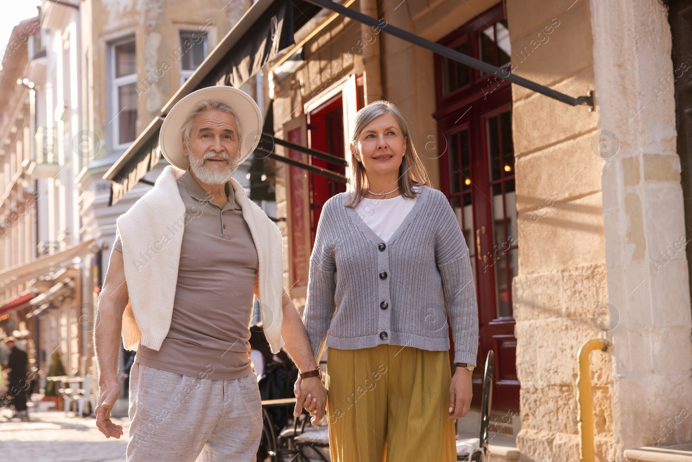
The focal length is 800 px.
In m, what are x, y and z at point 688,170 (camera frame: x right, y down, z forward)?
(2.04, -0.36, 4.78)

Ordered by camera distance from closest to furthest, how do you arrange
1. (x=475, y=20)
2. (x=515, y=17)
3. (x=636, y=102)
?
(x=636, y=102)
(x=515, y=17)
(x=475, y=20)

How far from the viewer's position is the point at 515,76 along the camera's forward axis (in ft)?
15.9

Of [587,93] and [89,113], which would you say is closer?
[587,93]

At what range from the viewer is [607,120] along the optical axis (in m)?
4.80

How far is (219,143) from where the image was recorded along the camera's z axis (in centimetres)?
314

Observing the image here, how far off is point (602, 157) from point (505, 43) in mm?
2025

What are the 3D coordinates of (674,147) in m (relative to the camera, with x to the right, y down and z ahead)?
(1.97, -0.50, 4.81)

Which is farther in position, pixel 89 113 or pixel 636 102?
pixel 89 113

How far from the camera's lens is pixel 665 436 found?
14.9 ft

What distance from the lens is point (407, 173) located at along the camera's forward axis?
3.25 m

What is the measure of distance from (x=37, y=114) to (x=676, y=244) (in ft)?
94.9

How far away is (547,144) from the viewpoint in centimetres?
542

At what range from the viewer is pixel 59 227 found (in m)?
25.9

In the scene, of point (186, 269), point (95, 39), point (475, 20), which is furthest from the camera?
point (95, 39)

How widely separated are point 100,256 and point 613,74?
15.6 m

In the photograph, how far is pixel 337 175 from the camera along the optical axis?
7270mm

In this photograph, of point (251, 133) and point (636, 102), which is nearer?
point (251, 133)

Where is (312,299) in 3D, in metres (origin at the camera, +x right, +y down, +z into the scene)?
(-0.13, 0.28, 3.26)

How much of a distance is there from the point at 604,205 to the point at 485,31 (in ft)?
8.30

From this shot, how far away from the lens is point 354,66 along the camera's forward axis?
27.2 feet

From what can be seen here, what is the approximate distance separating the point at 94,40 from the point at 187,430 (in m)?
16.7

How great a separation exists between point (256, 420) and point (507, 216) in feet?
13.1
